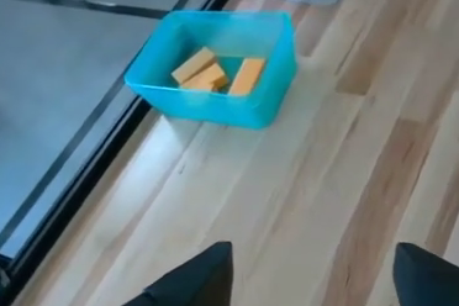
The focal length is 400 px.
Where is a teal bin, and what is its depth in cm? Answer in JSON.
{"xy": [241, 35], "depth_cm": 51.1}
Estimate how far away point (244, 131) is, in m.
0.472
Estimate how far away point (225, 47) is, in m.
0.539
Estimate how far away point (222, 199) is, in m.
0.435
